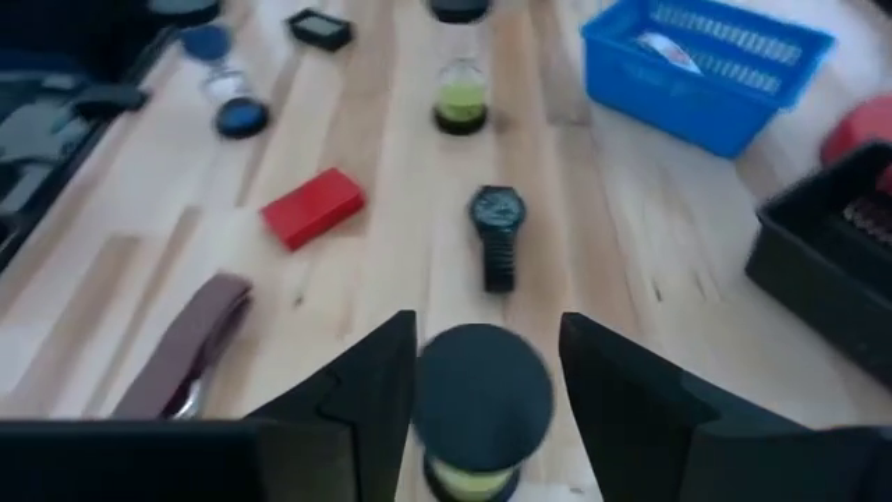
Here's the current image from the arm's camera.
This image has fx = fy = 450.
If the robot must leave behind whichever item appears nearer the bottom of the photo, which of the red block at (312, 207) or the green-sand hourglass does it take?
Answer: The green-sand hourglass.
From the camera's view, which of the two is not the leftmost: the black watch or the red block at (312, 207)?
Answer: The black watch.
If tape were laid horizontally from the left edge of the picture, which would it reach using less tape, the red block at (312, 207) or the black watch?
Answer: The red block.
